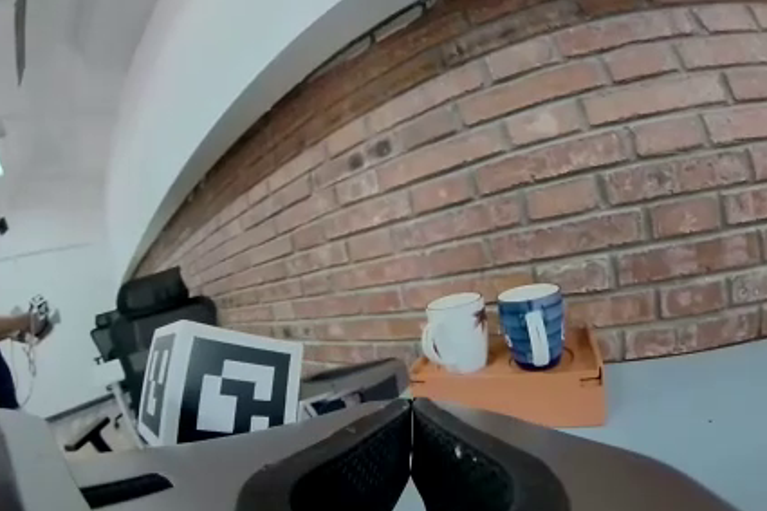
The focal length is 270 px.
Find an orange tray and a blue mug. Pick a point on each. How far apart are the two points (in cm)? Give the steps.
Orange tray: pixel (562, 398), depth ≈ 26.2 cm
Blue mug: pixel (529, 311), depth ≈ 27.4 cm
Gap in the image plane ≈ 10.6 cm
Depth gap = 27.4 - 26.2 = 1.2 cm
Straight-line distance = √(gap in the image plane² + depth gap²) = √(10.6² + 1.2²) = 10.7 cm
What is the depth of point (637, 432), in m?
0.216
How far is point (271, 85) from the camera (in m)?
0.492
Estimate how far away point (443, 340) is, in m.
0.327
